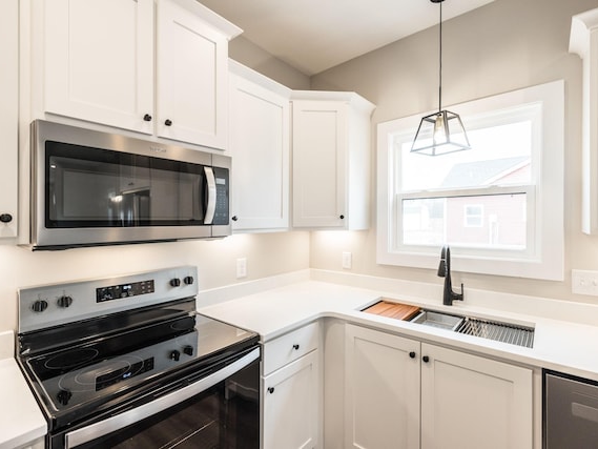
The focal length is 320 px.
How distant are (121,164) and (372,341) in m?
1.41

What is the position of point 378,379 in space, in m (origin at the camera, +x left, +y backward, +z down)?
(-0.41, -1.63, 0.79)

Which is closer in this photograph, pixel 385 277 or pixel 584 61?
pixel 584 61

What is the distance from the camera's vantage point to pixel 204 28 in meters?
1.51

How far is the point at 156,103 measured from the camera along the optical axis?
135 cm

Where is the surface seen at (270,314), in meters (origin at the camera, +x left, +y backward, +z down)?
(0.15, -1.76, 0.50)

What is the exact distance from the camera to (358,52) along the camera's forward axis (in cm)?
233

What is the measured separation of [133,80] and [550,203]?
2040 mm

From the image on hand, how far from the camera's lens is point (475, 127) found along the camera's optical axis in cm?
191

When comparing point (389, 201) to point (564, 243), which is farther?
point (389, 201)

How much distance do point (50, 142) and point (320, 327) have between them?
1478 mm

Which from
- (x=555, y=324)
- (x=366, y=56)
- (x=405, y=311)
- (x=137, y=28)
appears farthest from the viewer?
(x=366, y=56)

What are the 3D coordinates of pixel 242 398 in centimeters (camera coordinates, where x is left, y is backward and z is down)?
(24, -137, 74)

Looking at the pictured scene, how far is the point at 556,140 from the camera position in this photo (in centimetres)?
160

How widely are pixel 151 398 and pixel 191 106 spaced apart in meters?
1.18

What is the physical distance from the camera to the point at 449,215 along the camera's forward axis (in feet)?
6.74

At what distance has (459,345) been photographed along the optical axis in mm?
1377

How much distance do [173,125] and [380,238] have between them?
1.52 m

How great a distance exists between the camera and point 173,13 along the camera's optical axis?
139 cm

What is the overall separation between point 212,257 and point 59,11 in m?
1.29

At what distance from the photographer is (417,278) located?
6.90ft

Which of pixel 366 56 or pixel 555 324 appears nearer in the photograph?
pixel 555 324

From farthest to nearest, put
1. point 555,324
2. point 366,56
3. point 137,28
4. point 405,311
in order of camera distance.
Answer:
point 366,56 > point 405,311 > point 555,324 > point 137,28
